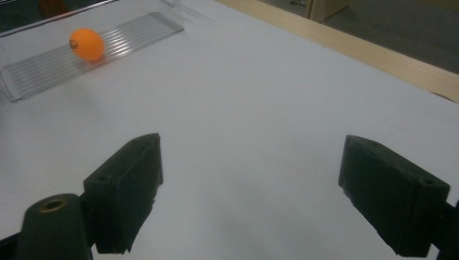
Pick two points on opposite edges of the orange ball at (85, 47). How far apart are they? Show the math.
Actual size ≈ 3.8 cm
Opposite edges: (77, 56), (98, 35)
Apparent size = sqrt((98 - 77)^2 + (56 - 35)^2) = 30 px
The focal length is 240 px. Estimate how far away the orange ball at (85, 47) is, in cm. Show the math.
Depth = focal length * actual size / apparent size = 240 * 3.8 / 30 = 30.4 cm
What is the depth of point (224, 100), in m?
0.271
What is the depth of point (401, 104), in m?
0.258
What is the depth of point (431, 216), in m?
0.064
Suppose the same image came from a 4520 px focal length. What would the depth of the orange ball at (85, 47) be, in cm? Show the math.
Depth = focal length * actual size / apparent size = 4520 * 3.8 / 30 = 572.5 cm
